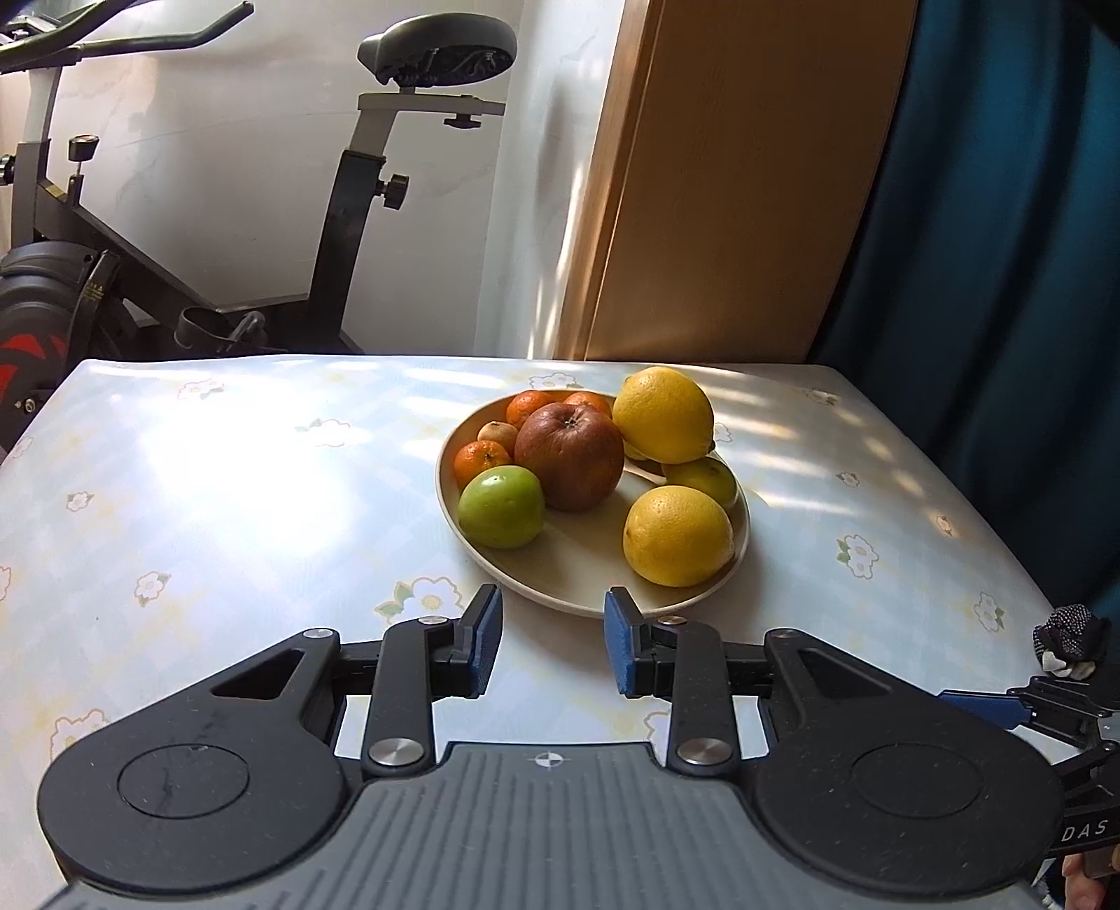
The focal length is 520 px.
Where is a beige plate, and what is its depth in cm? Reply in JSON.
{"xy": [573, 561], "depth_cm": 30.0}
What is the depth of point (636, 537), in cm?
27.4
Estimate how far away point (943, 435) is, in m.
0.514
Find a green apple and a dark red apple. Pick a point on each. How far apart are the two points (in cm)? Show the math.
Green apple: pixel (503, 500), depth ≈ 27.4 cm
Dark red apple: pixel (569, 444), depth ≈ 29.6 cm
Gap in the image plane ≈ 4.7 cm
Depth gap = 29.6 − 27.4 = 2.2 cm
Distance = √(gap in the image plane² + depth gap²) = √(4.7² + 2.2²) = 5.2 cm
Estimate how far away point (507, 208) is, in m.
0.830
